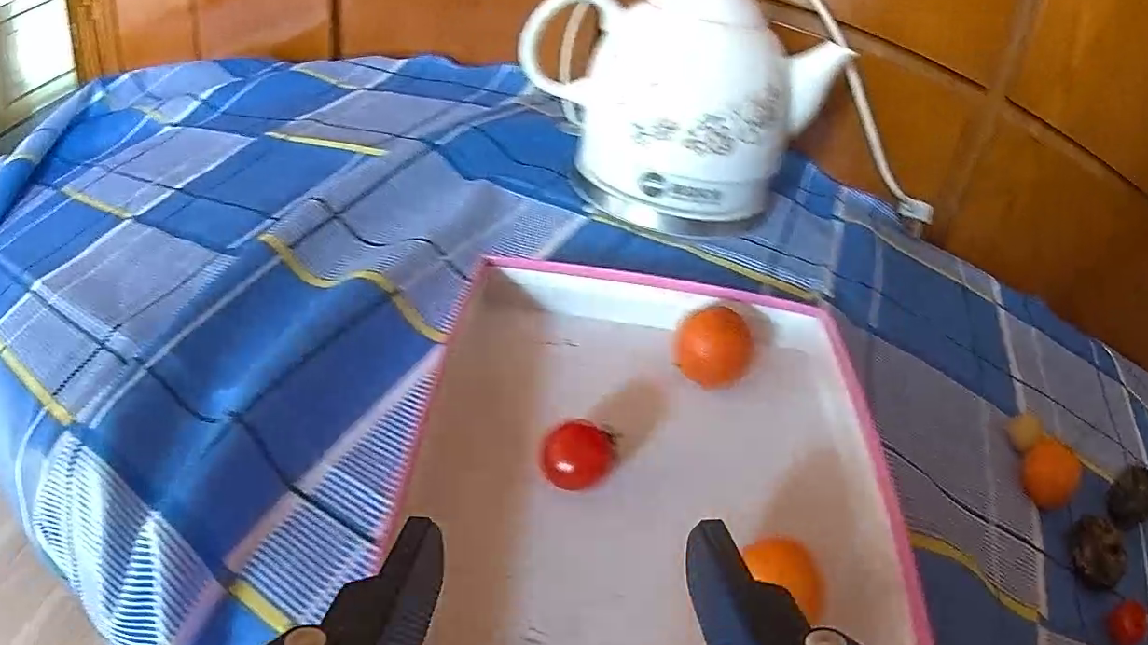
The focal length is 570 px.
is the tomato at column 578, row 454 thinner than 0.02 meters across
No.
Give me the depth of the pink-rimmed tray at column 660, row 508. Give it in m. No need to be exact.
0.22 meters.
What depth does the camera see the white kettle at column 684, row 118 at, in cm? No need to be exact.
33 centimeters.
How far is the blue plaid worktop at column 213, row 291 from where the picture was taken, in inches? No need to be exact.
10 inches.
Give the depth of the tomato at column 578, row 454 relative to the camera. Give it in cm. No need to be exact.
21 centimeters.
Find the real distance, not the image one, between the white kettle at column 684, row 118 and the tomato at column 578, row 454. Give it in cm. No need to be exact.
23 centimeters.
